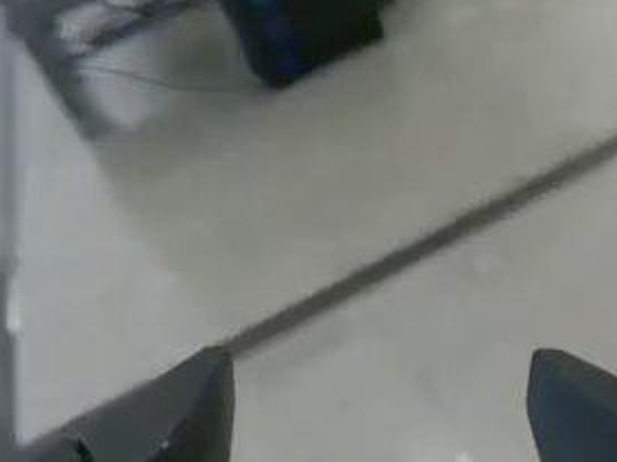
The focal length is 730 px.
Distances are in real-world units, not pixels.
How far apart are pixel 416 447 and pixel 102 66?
2448 mm

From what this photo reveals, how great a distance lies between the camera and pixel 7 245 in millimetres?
2406

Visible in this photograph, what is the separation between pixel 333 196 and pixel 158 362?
0.656 metres

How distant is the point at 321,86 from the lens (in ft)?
8.179

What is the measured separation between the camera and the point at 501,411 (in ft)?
4.482

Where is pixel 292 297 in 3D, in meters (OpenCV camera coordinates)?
(-0.038, 0.163, 1.777)

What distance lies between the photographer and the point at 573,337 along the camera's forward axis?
143.9 cm

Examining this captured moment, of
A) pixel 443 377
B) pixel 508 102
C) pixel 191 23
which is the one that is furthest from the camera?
pixel 191 23

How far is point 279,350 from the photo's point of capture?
5.466ft

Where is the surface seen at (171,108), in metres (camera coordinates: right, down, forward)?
(-0.511, -0.456, 2.742)

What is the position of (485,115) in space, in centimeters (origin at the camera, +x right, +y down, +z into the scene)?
(50.5, -32.8, 207.2)

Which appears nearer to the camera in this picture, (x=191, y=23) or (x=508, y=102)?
(x=508, y=102)

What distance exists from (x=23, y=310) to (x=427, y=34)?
159.0 centimetres

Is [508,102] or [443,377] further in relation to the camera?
[508,102]

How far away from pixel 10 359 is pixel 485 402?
128.2 centimetres

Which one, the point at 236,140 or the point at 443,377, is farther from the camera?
the point at 236,140

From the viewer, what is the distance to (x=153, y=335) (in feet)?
6.063

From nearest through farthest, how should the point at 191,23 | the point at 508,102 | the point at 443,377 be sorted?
the point at 443,377 → the point at 508,102 → the point at 191,23

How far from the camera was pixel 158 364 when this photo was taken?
1758 millimetres

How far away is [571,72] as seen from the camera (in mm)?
2083

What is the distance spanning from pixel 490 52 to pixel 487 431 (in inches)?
53.81

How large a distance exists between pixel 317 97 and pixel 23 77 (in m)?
1.725

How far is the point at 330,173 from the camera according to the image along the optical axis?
6.906 ft
